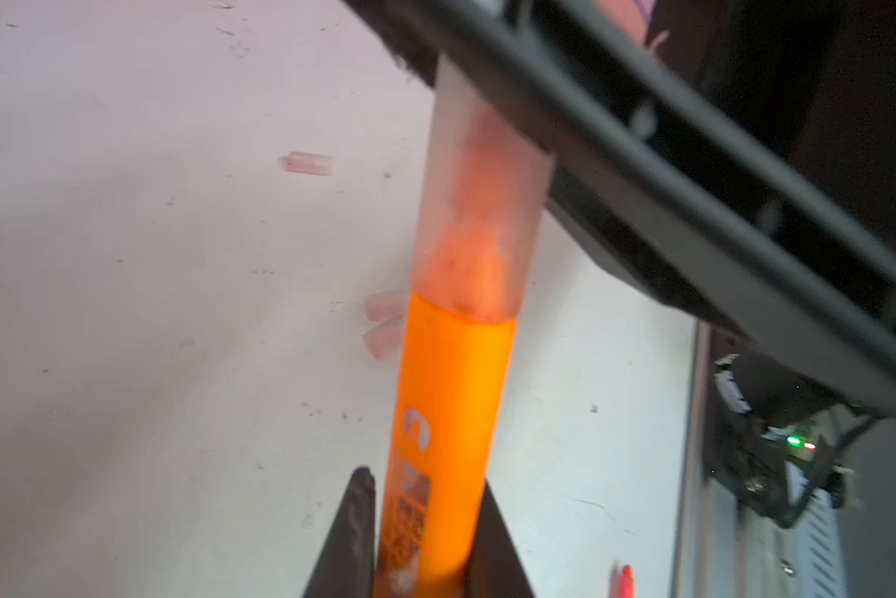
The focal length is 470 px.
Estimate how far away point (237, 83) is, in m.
0.432
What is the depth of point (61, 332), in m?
0.250
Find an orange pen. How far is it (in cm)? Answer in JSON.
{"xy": [425, 516], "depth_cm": 6.3}
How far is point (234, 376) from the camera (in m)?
0.264
